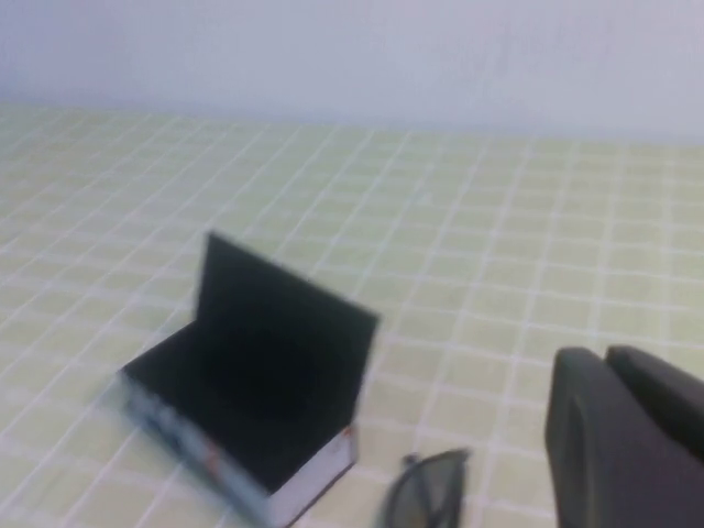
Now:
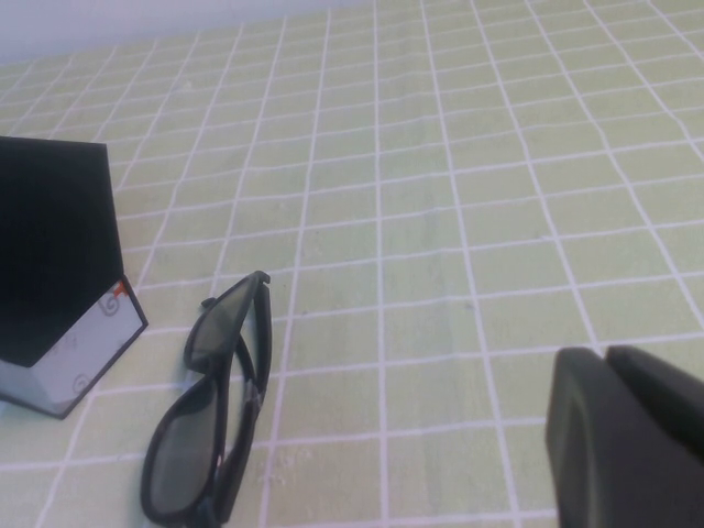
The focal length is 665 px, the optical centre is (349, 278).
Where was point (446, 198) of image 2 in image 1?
hidden
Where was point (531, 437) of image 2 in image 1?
out of view
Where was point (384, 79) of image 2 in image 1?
[615, 244]
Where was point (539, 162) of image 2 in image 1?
out of view
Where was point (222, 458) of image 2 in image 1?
out of view
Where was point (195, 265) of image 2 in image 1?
[404, 408]
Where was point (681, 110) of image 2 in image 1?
out of view
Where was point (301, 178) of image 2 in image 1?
[514, 340]
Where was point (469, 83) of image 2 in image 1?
[703, 275]
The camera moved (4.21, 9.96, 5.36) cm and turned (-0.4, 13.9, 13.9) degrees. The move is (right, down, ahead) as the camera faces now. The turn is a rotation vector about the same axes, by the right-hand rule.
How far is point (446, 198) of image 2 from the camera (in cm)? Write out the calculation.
Match in image 1: hidden, so can't triangulate
Depth ≈ 42.4 cm
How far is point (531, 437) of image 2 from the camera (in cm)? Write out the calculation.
Match in image 1: out of view, so can't triangulate
Depth ≈ 28.1 cm
